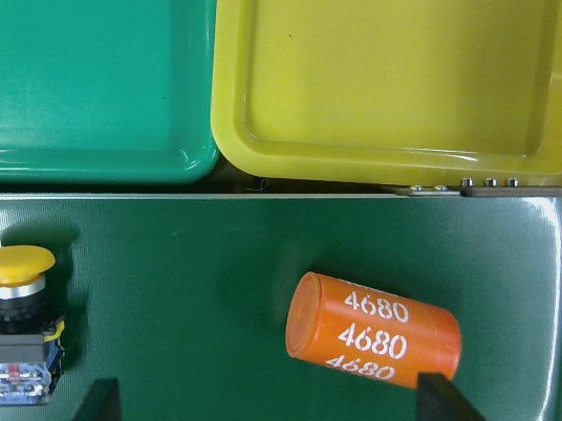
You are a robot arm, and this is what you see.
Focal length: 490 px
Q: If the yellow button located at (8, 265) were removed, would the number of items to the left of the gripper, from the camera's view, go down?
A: yes
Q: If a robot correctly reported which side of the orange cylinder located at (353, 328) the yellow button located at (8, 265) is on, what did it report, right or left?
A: left
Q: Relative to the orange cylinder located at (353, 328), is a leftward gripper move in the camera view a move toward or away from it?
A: away from
